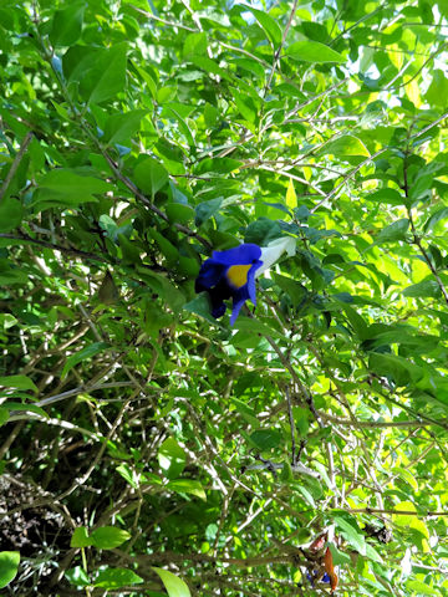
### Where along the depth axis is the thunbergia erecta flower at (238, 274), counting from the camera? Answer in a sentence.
From the lens, the thunbergia erecta flower at (238, 274) is about 45.1 cm away.

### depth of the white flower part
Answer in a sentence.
Measured from the camera, the white flower part is 47.6 cm away.

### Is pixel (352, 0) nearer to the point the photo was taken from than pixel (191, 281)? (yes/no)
No

